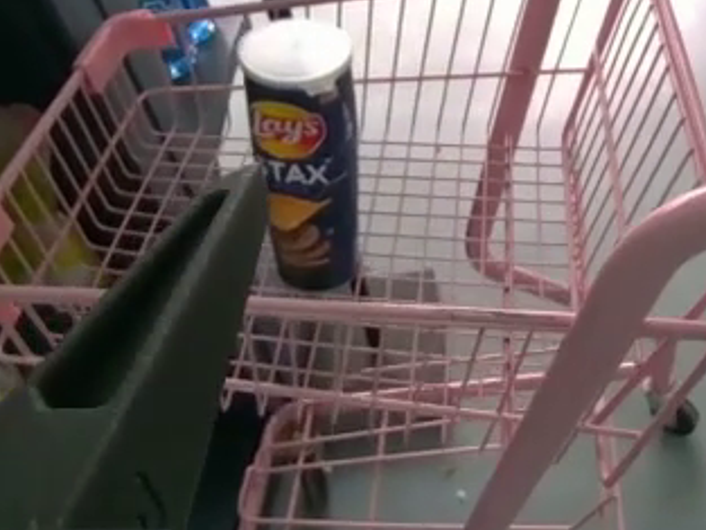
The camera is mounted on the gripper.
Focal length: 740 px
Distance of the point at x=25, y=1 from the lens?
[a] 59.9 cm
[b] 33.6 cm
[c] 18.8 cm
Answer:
a
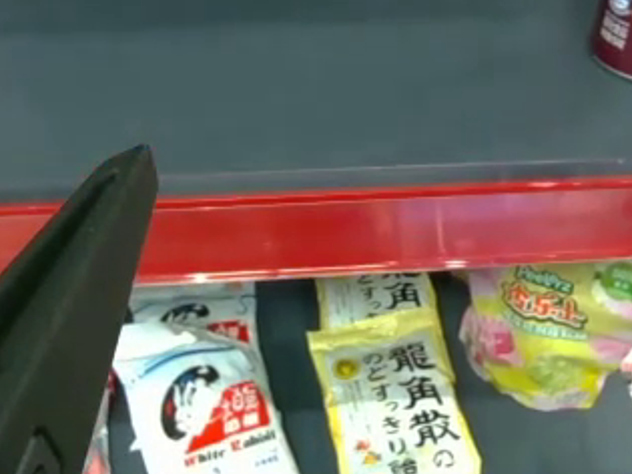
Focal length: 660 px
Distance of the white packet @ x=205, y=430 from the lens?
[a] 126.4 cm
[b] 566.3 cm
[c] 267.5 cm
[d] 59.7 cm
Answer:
d
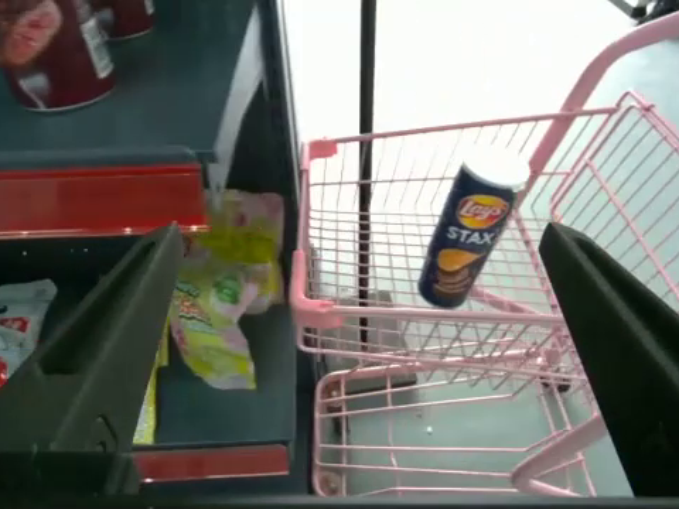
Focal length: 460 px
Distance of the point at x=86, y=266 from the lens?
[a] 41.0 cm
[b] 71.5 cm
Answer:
b
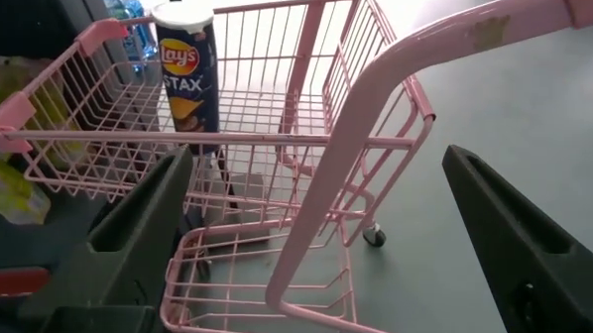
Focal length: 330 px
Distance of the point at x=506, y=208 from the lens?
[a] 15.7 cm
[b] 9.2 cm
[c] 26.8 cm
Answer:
b
